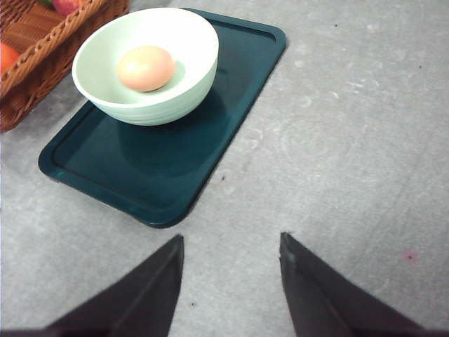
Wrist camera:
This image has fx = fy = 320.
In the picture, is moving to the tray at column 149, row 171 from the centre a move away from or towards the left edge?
towards
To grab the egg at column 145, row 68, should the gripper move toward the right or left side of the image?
left
